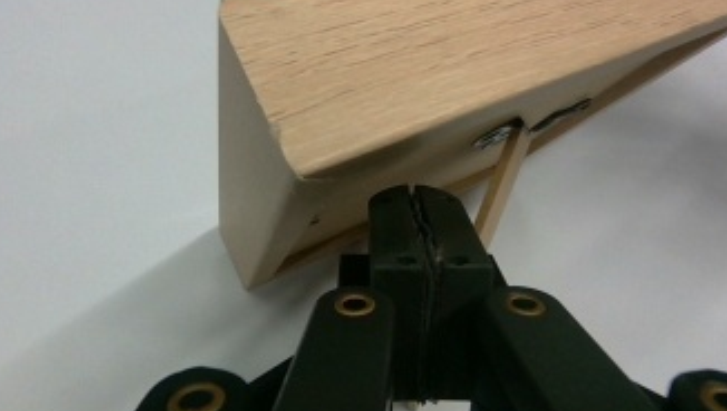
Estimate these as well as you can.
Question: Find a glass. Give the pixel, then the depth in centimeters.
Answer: no glass in this image

Question: Can the camera see the block right now?
Answer: yes

Question: From the camera, how far is the point at x=335, y=85?
Answer: about 7.2 cm

